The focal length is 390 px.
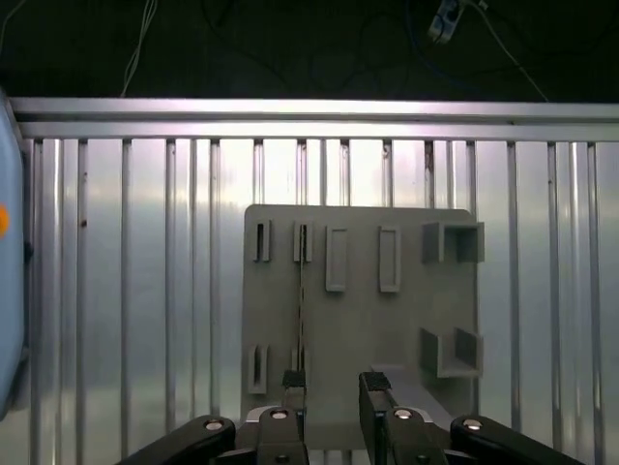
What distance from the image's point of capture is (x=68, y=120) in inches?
13.59

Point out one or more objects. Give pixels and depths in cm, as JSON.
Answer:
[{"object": "grey holder tray", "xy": [368, 328], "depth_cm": 34.0}]

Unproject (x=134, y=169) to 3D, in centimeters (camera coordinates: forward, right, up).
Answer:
(34.7, -15.7, 6.3)

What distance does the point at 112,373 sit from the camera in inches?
13.39

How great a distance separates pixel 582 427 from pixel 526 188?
0.23 m

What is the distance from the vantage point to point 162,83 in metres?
1.15

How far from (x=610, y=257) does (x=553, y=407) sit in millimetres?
152

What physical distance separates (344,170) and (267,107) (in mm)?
92

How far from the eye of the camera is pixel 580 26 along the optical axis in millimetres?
1219

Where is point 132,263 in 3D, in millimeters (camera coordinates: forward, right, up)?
(344, -158, -23)

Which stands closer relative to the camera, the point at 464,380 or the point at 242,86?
the point at 464,380

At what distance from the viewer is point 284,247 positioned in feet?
1.11

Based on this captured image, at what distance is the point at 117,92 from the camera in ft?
3.77

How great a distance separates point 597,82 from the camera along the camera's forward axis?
3.973ft

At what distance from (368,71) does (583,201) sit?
94.7 centimetres

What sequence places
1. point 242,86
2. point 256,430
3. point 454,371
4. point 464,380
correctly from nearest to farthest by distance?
point 256,430
point 454,371
point 464,380
point 242,86

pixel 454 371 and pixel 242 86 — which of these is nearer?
pixel 454 371

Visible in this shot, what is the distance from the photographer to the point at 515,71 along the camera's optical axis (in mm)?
1200
